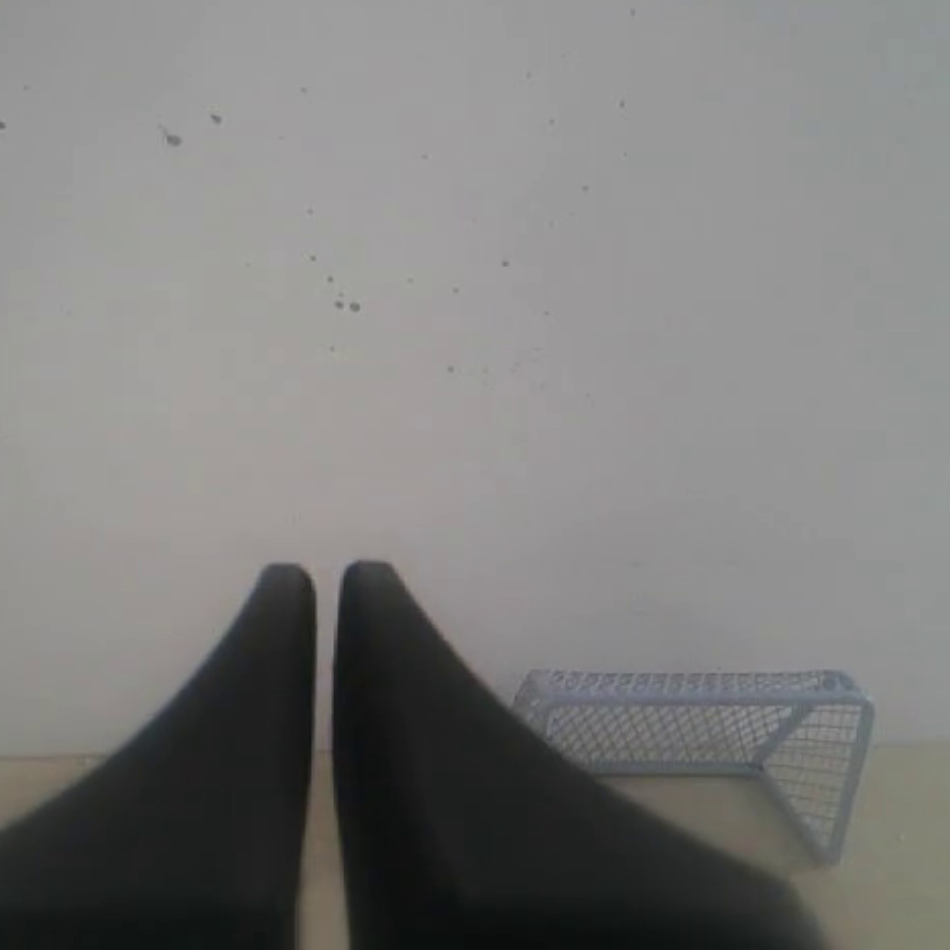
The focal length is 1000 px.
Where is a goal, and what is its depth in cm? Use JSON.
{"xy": [700, 743], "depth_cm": 69.8}
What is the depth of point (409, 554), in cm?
65.7
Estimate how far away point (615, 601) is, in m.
0.684
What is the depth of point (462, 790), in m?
0.068
